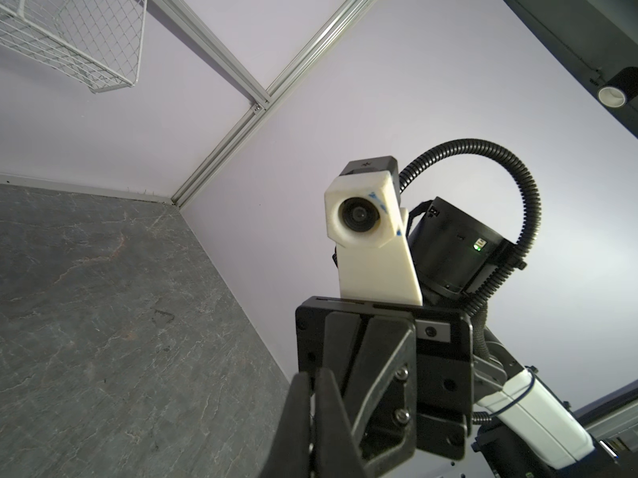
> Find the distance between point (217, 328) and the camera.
Approximately 60.9 cm
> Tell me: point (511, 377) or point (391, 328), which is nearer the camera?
Point (391, 328)
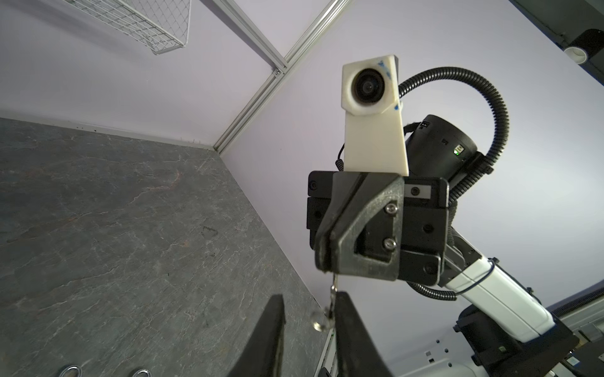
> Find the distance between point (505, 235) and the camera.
Approximately 58.7 cm
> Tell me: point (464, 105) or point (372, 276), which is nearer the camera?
Point (372, 276)
